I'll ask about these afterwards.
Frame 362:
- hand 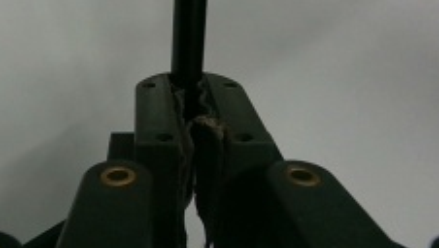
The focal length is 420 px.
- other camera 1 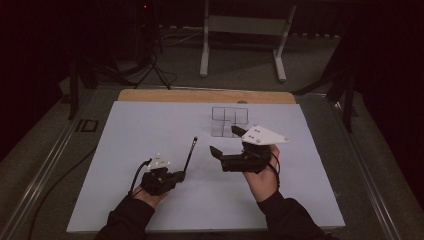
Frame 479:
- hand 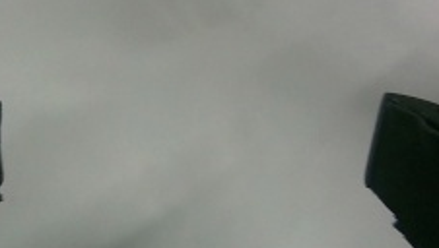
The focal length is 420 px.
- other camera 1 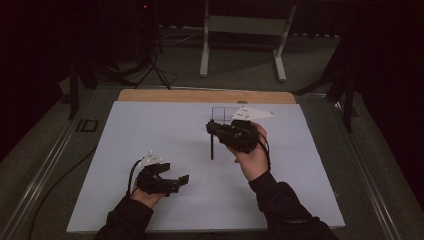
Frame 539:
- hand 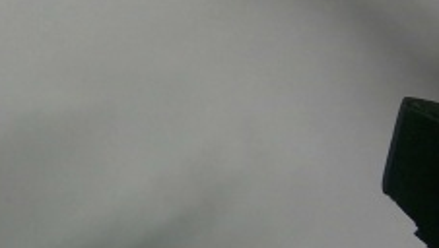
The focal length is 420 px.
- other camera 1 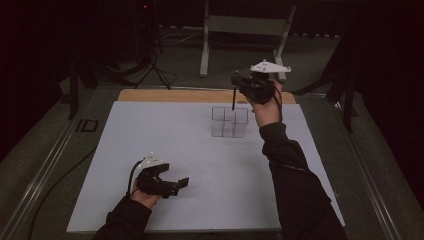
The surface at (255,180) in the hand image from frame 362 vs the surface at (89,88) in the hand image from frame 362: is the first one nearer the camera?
Yep
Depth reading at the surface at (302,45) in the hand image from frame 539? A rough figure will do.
About 11 inches
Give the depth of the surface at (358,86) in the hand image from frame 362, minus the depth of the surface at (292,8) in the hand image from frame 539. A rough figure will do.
-3 inches
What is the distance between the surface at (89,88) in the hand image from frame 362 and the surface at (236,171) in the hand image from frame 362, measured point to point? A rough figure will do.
About 4 inches
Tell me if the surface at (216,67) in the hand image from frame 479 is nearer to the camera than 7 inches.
Nope
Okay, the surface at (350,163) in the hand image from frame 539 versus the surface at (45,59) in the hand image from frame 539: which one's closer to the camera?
The surface at (45,59) in the hand image from frame 539
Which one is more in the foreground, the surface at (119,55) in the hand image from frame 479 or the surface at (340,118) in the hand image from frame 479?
The surface at (119,55) in the hand image from frame 479
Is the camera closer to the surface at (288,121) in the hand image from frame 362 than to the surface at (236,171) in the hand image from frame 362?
Nope
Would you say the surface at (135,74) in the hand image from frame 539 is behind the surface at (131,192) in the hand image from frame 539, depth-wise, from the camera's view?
Yep
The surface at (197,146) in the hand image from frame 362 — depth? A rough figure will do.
About 3 inches
